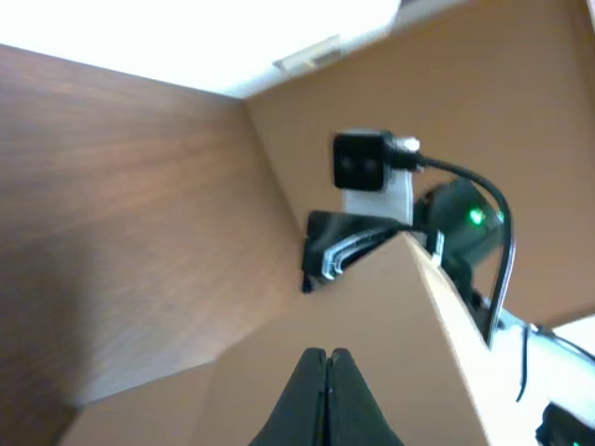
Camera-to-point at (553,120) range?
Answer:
83.1 centimeters
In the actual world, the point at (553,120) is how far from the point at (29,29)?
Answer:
92.0 centimeters
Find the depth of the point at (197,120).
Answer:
63.9 centimeters
